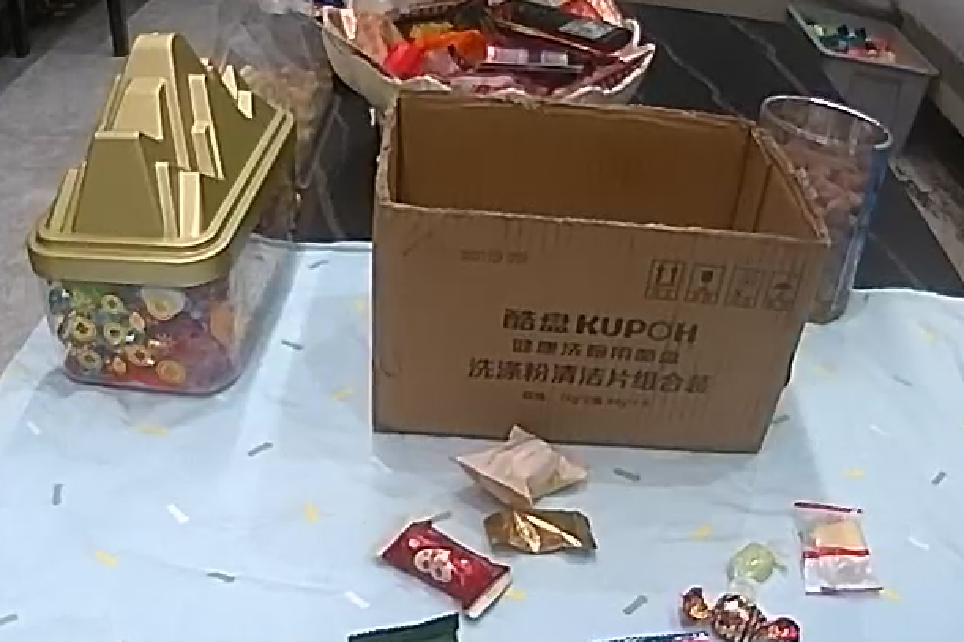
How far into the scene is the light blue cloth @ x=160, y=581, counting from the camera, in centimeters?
Looks like 47.3 centimeters.
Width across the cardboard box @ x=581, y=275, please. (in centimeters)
Somewhere near 23.1 centimeters.
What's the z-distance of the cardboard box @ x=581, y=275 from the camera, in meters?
Roughly 0.478 meters from the viewpoint.
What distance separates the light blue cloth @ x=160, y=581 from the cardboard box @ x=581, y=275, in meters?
Estimated: 0.262 meters.
